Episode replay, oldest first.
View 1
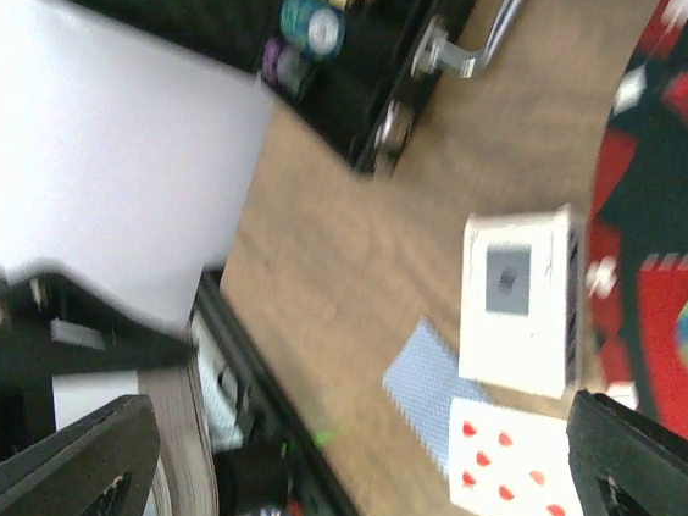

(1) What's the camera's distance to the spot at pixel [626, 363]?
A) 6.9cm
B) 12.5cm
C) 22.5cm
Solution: C)
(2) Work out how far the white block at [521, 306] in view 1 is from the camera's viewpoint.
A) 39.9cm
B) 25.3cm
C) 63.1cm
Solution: B)
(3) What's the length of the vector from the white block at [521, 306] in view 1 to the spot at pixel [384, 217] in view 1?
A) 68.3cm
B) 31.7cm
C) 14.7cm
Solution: C)
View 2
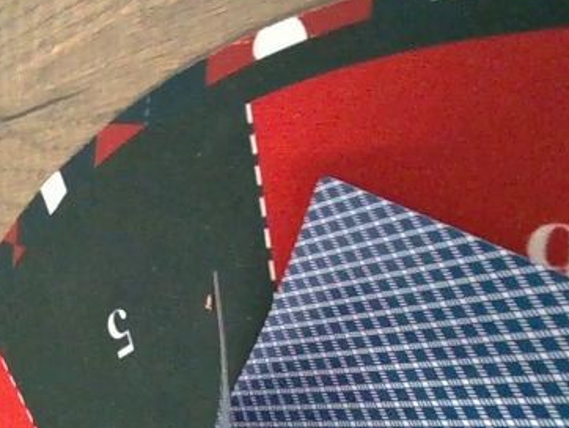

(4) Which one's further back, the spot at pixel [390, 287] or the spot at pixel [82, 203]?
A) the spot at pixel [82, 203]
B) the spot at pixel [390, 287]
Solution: A)
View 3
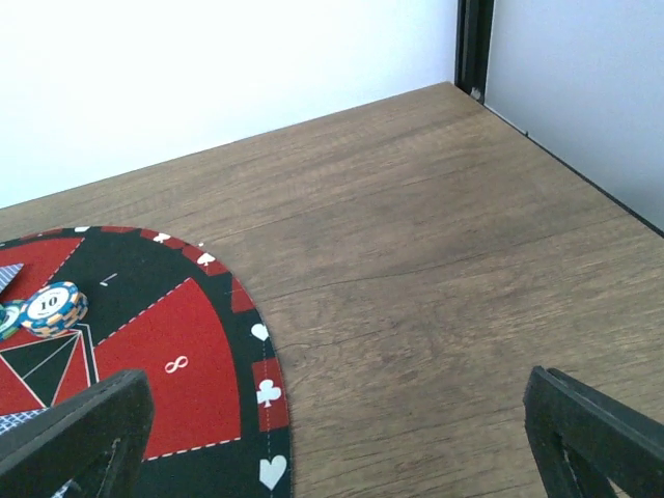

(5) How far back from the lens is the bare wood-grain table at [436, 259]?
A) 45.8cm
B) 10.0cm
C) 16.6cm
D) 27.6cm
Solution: D)
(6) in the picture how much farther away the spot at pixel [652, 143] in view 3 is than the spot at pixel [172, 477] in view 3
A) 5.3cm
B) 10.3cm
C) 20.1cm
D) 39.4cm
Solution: B)
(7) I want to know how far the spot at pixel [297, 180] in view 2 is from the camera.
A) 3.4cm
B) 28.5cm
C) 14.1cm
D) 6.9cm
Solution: C)
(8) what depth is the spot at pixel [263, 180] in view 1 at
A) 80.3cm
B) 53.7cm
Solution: B)
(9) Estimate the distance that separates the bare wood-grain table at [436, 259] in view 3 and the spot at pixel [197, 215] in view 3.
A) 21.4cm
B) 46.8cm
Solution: A)
